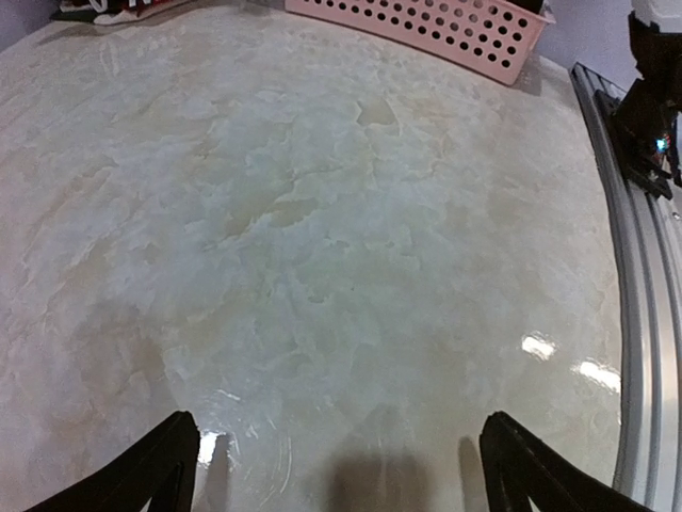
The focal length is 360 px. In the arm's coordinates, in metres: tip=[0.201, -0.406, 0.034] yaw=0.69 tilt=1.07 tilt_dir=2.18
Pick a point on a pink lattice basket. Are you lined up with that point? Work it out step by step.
Pink lattice basket: pixel (488, 36)
Spot straight below the gripper: (326, 448)
Error right in the picture ~ 0.140 m
Error up in the picture ~ 0.316 m
Picture right, in the arm's axes = (cos(yaw), sin(yaw)) = (cos(0.69), sin(0.69)) = (0.771, 0.637)
Picture up, in the arm's axes = (-sin(yaw), cos(yaw)) = (-0.637, 0.771)
Move = error right * picture right + error up * picture up = 0.140 * (0.771, 0.637) + 0.316 * (-0.637, 0.771) = (-0.093, 0.333) m
Target = tip + move = (0.201, -0.406) + (-0.093, 0.333) = (0.108, -0.073) m
Length of the move = sqrt((-0.093)**2 + 0.333**2) = 0.346 m
Lined up (within 0.02 m)? 0.346 >= 0.02, so no
